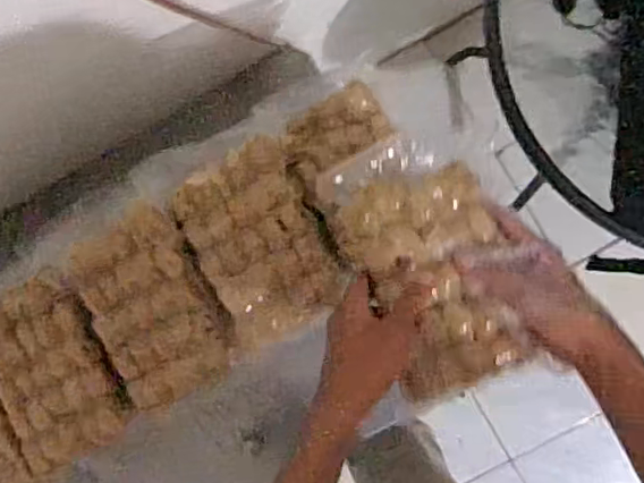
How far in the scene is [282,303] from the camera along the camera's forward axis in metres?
0.680

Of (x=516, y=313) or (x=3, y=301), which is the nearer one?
(x=516, y=313)

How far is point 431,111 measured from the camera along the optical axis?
150.4cm

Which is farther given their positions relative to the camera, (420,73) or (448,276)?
(420,73)

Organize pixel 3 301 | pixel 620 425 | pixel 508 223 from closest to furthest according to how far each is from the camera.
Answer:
pixel 620 425 < pixel 508 223 < pixel 3 301

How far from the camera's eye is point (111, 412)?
693mm

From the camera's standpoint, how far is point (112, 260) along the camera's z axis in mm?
683

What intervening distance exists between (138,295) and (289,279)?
0.161 m

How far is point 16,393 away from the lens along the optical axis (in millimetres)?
690

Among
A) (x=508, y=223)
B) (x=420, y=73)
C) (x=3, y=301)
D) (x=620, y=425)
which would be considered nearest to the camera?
(x=620, y=425)

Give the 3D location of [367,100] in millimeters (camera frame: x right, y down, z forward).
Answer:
(49, -159, 753)

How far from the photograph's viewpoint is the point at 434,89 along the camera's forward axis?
1486mm

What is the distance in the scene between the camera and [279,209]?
68.5cm

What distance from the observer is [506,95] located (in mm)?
811

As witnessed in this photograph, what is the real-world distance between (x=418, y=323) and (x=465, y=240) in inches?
3.18

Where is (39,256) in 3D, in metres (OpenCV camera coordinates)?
(-0.307, 0.017, 0.684)

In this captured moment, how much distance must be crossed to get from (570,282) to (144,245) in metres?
0.412

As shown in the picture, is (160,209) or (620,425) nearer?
(620,425)

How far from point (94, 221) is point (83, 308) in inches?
3.70

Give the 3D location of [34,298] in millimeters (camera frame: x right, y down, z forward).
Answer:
(-309, 61, 678)

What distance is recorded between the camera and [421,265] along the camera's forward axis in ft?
1.881

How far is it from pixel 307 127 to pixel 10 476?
513 mm

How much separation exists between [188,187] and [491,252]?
1.026 feet
